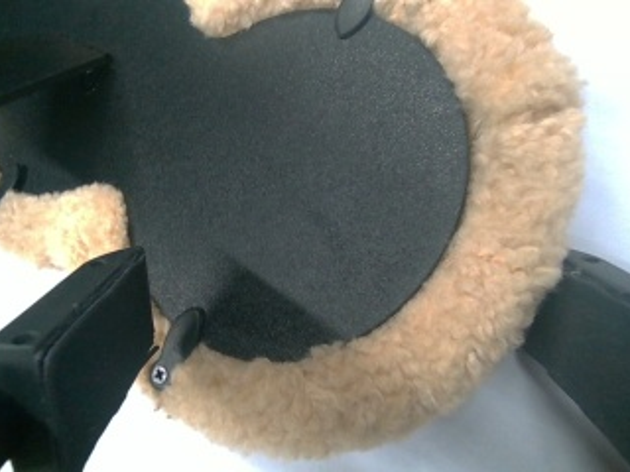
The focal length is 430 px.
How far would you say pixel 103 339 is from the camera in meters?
0.069

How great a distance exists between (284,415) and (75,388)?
0.119 feet

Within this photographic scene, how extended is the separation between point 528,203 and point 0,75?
11.9 cm

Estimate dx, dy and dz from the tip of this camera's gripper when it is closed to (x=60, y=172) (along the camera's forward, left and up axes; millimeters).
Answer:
(10, 80, 25)

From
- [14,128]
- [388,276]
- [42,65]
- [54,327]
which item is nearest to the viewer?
[54,327]

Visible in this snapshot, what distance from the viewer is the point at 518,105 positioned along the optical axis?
0.246 feet

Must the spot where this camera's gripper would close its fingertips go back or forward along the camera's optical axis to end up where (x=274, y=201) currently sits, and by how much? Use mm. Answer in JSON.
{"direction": "back", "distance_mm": 21}

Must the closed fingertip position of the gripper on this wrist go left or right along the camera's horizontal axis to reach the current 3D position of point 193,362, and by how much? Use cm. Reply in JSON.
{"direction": "left", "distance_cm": 3.0}

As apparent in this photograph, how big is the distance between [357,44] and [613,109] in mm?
72

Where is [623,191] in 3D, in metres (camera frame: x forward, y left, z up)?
(0.107, -0.076, 0.011)

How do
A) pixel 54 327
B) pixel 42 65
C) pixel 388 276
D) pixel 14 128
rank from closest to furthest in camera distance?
pixel 54 327 → pixel 388 276 → pixel 42 65 → pixel 14 128

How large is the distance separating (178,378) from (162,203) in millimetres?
41

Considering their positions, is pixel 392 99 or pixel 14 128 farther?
pixel 14 128

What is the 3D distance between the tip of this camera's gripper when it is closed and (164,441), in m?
0.077

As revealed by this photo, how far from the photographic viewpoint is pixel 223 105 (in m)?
0.101

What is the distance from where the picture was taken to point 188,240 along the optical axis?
3.83 inches

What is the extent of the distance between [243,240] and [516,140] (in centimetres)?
5.6

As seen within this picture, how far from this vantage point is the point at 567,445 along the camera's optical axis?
9.9 centimetres

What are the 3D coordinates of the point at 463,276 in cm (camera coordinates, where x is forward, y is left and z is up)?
(7.4, -2.5, -0.7)

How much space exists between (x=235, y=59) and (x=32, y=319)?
0.234ft

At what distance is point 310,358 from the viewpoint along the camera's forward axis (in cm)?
8.2

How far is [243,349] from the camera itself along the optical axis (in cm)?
8.8

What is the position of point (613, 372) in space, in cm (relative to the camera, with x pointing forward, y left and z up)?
(6.6, -4.5, -2.1)

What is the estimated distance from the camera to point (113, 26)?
0.418ft

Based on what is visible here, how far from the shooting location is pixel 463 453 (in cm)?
10.5

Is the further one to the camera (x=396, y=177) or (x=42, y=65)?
(x=42, y=65)
